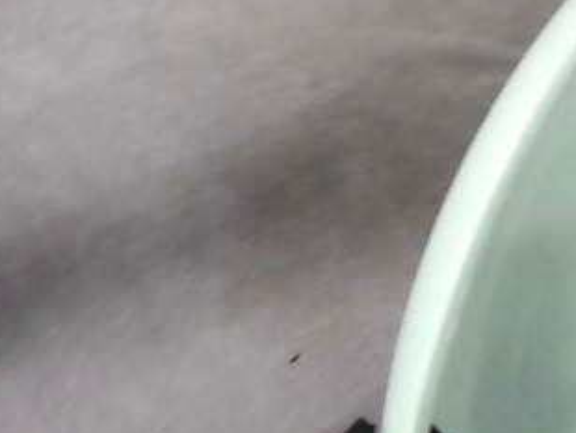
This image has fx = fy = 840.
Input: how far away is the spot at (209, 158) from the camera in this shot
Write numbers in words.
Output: Five hundred two millimetres.
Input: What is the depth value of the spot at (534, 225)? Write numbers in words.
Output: One hundred twenty-five millimetres.
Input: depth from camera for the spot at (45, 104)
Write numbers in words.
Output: Five hundred thirty-five millimetres.
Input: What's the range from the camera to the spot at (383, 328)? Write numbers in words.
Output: Four hundred thirty-seven millimetres.
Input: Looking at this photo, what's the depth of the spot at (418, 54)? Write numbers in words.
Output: Five hundred twenty-one millimetres.
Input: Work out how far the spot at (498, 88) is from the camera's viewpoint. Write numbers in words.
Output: Five hundred two millimetres.
